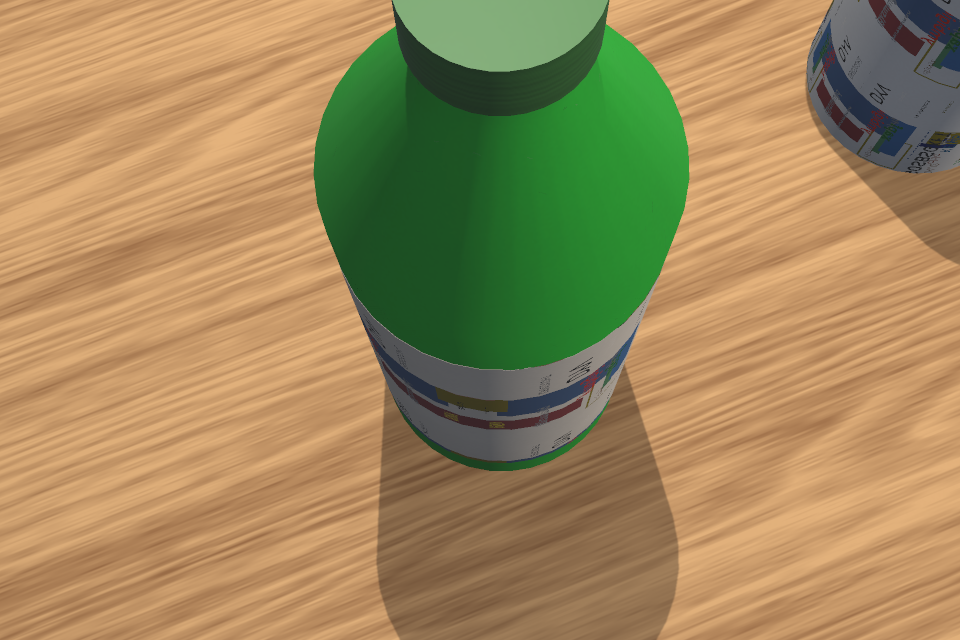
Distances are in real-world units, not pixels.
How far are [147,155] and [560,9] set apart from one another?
24.7cm

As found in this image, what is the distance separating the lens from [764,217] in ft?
1.198

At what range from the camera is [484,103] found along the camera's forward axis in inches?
6.42

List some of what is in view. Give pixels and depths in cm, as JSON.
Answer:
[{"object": "bottle", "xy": [501, 216], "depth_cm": 18.7}]

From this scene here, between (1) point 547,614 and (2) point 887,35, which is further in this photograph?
(1) point 547,614

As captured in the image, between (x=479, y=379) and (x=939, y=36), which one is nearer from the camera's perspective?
(x=479, y=379)

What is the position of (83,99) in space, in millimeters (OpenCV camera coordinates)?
(-127, -71, 381)

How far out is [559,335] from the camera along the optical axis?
0.210 meters

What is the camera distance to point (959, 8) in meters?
0.283

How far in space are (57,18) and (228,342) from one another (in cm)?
12.7

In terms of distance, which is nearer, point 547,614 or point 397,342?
point 397,342

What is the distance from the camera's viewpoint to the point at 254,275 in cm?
36.3

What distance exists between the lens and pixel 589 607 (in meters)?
0.333

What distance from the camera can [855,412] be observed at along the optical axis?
0.348 metres

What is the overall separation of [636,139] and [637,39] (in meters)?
0.199

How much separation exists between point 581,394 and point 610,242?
0.255 ft

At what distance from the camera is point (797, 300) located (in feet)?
1.173

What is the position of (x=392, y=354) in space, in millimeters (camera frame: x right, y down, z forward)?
(-19, 7, 251)
